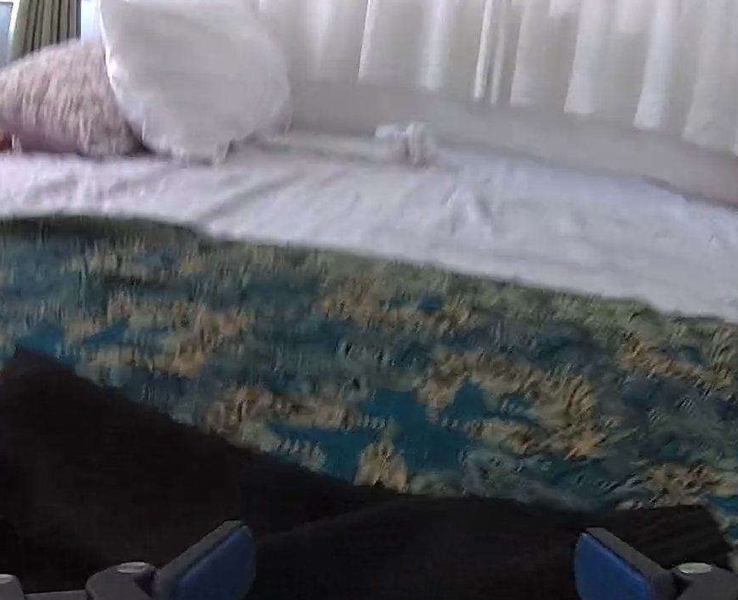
Operator: Which is the more faraway one, the surface at <635, 211> or the surface at <393, 585>?
Robot: the surface at <635, 211>
Operator: Let me know whether the pants at pixel <393, 593> is farther from the camera than 10 centimeters. Yes or no?
Robot: yes
Operator: What depth does the camera see the surface at <138, 303> at, in centimeters? Round it.
Robot: about 44 centimeters
Operator: From the camera's point of view, which is nearer: the surface at <735, 350> or the surface at <38, 169>?
Robot: the surface at <735, 350>
Operator: need distance the pants at pixel <393, 593> to the surface at <20, 393>
Give it in centimeters. Round it.
Robot: about 17 centimeters
Operator: Let me know the depth of the surface at <20, 393>. Give it in centimeters. Round it.
Robot: about 23 centimeters
Operator: I'd like the distance from the camera to the surface at <485, 302>. Give it in centimeters. Round it.
Robot: about 52 centimeters
